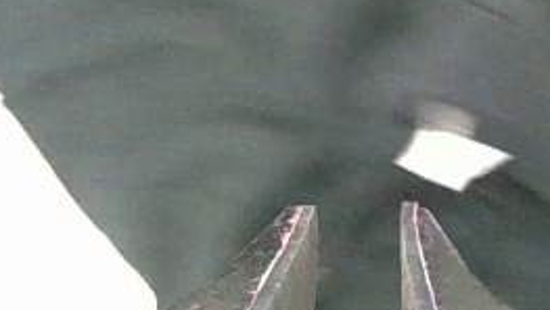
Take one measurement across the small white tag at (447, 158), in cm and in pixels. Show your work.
Actual span ≈ 2.0 cm
Edge pixels: (409, 144), (487, 174)
Apparent span = √((487 − 409)² + (174 − 144)²) = 84 px
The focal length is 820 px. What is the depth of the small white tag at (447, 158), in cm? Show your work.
Distance = focal length × actual span ÷ apparent span = 820 × 2.0 ÷ 84 = 19.5 cm
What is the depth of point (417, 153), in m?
0.194
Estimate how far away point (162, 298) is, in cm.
21.9
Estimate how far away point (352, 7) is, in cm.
19.3
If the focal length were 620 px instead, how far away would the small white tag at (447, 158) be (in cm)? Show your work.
Distance = focal length × actual span ÷ apparent span = 620 × 2.0 ÷ 84 = 14.8 cm
